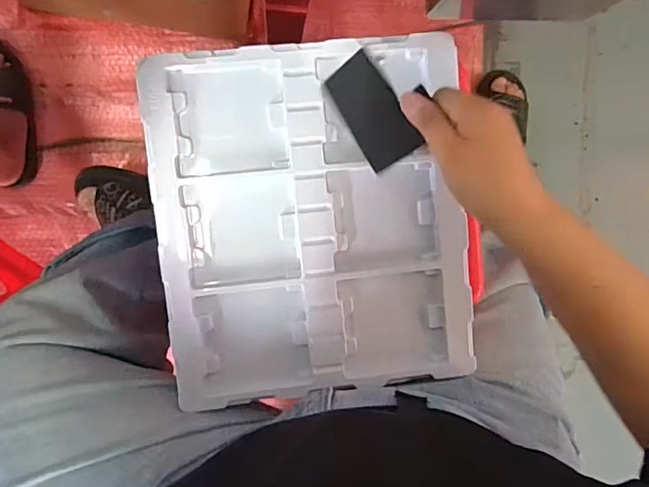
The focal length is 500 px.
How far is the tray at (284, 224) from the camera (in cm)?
45.2
